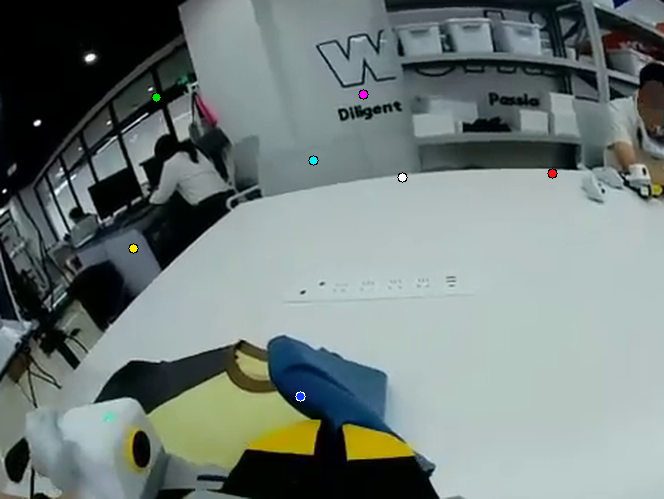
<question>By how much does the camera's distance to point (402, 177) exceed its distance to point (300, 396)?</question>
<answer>0.783 metres</answer>
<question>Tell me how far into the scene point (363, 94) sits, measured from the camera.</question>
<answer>2.283 metres</answer>
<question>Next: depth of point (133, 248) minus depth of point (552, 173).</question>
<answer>1.125 metres</answer>
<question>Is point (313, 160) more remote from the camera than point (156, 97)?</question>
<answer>no</answer>
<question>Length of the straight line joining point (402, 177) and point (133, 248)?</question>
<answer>1.929 metres</answer>
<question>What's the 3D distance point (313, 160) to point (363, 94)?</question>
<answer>1.579 metres</answer>
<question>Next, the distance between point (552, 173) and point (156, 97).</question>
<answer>4.038 metres</answer>
